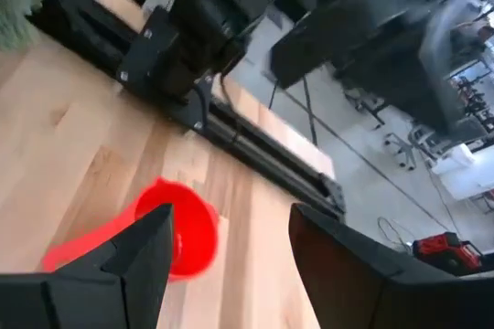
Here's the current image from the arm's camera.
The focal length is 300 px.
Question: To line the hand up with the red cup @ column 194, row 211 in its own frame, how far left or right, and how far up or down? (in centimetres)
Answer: 1.9cm to the left and 8.2cm down

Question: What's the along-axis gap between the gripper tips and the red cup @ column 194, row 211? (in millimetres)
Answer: 150mm

